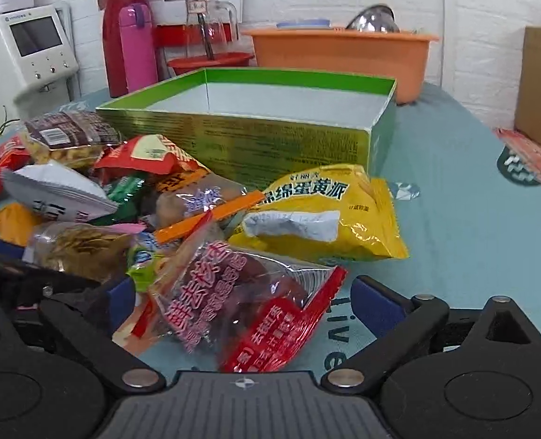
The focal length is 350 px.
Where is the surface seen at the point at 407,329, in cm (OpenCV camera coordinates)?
(3.2, 2.6, 7.6)

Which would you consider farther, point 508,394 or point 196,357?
point 196,357

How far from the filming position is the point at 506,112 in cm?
67.1

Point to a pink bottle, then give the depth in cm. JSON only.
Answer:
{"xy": [138, 46], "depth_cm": 56.1}

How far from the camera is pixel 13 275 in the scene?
102 millimetres

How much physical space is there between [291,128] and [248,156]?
0.148 ft

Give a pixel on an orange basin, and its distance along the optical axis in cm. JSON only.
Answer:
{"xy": [342, 50], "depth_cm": 46.1}

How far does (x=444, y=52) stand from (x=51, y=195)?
2.535 feet

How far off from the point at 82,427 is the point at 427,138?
43.5cm

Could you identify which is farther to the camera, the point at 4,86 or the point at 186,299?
the point at 4,86

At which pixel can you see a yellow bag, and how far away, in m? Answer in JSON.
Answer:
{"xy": [319, 210], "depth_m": 0.182}

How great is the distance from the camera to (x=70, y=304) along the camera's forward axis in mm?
82

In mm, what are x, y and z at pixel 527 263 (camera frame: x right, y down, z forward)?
(178, 34, 193)

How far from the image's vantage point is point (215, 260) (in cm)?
14.8

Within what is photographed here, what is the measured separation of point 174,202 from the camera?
0.200 metres

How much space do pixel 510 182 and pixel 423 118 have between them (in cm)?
19.9

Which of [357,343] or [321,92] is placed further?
[321,92]

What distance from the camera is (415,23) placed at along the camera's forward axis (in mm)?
622

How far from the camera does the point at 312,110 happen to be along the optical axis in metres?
0.434

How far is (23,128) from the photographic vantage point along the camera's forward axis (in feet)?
0.848
